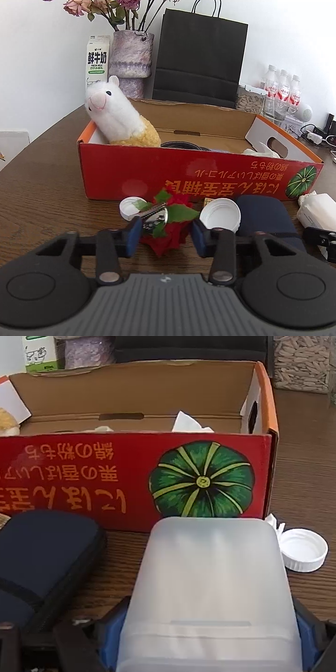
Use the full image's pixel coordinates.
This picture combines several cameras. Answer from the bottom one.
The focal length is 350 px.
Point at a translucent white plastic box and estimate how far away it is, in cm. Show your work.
Position in the image: (210, 582)
Edge pixels: (127, 611), (293, 613)
Size in pixels = √((293 - 127)² + (613 - 611)²) = 166 px
Actual size ≈ 5.5 cm
Depth = focal length · actual size / size in pixels = 350 · 5.5 / 166 = 11.6 cm
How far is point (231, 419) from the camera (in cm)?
39.6
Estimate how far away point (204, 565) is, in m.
0.129
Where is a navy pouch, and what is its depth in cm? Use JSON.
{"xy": [13, 567], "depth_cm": 15.4}
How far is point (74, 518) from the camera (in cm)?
19.3
